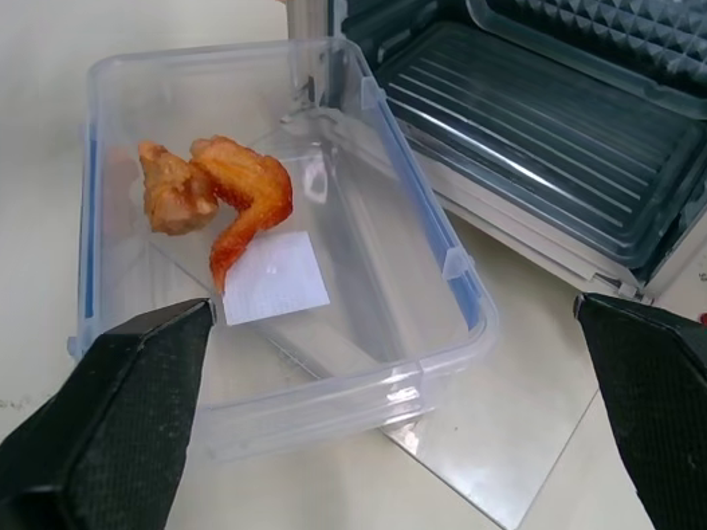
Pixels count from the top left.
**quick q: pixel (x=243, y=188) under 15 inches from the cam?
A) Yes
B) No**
A) Yes

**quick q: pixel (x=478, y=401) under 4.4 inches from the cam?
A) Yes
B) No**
B) No

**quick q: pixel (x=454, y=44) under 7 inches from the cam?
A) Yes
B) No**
B) No

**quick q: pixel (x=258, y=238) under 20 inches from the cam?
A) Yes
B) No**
A) Yes

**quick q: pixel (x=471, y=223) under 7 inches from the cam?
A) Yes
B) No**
B) No

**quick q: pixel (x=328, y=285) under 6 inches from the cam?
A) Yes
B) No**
B) No

